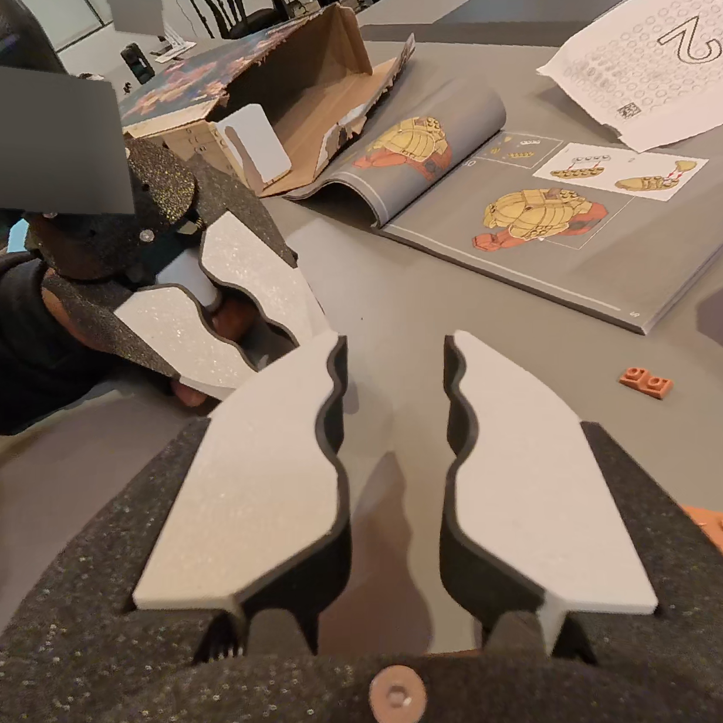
1. How do the surface at <624, 352> and the surface at <247, 705> compare, which is closer to the camera?
(A) the surface at <247, 705>
(B) the surface at <624, 352>
A
2. The surface at <365, 142> — depth?
(A) 24.1 cm
(B) 80.9 cm
(C) 44.1 cm
C
3. is the surface at <589, 148> closer than 50 cm to the camera
(A) Yes
(B) No
A
